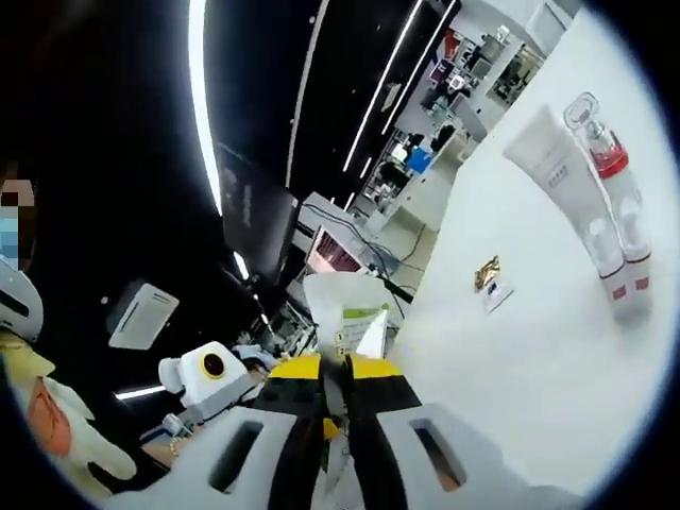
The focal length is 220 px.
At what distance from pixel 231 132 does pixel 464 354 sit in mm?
2793

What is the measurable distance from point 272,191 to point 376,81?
477.3 cm

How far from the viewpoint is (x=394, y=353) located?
1.720 feet

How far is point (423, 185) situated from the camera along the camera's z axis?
2562 mm

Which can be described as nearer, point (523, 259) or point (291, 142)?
point (523, 259)

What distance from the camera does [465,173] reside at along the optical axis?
2.756 ft

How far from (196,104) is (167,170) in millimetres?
769

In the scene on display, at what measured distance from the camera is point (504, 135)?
57.6 centimetres

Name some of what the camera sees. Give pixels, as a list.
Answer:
- tabletop (531, 361)
- red band (611, 160)
- sachet (347, 309)
- white tube (557, 175)

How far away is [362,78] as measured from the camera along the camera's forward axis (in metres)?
3.300

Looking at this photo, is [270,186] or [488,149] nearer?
[270,186]

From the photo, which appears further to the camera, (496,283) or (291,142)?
(291,142)

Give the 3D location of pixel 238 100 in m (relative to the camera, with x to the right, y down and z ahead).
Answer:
(-1.071, -1.692, 1.840)

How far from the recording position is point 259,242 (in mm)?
861

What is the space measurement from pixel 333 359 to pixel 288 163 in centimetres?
386.1

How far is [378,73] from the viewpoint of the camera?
351.2 centimetres

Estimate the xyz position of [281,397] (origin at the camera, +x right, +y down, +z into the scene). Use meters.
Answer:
(-0.020, 0.051, 0.068)

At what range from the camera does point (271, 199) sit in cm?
64.1
